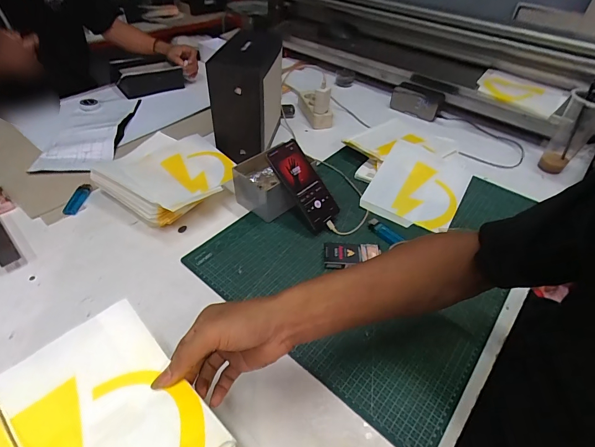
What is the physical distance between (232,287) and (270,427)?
0.207 meters

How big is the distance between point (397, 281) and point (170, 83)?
1.048 metres

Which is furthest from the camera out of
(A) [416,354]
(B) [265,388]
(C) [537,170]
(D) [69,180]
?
(C) [537,170]

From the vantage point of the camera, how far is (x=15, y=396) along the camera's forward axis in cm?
26.6

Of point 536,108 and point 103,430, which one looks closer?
point 103,430

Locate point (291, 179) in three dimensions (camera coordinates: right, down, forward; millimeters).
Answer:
(-11, -80, 598)

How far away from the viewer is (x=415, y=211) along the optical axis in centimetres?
65.9

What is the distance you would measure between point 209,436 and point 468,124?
0.965 meters

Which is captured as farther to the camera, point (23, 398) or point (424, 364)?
point (424, 364)

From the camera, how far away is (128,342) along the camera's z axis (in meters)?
0.309

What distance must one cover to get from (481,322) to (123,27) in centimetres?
141.0

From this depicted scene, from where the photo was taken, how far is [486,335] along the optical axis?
0.483m

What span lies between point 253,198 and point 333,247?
0.181m

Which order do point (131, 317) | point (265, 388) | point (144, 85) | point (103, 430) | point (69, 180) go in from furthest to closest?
point (144, 85), point (69, 180), point (265, 388), point (131, 317), point (103, 430)

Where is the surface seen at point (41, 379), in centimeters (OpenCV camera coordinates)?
(-21.4, 13.0, 27.7)

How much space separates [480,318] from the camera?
1.644 ft

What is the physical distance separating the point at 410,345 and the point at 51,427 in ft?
1.352

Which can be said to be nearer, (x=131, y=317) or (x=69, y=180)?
(x=131, y=317)

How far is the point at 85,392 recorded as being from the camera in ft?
0.921

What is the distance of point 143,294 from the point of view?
52.2 centimetres

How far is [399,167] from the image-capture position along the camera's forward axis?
68.8cm

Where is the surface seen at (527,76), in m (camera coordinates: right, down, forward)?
(0.646, -0.413, 0.935)

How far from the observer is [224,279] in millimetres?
540
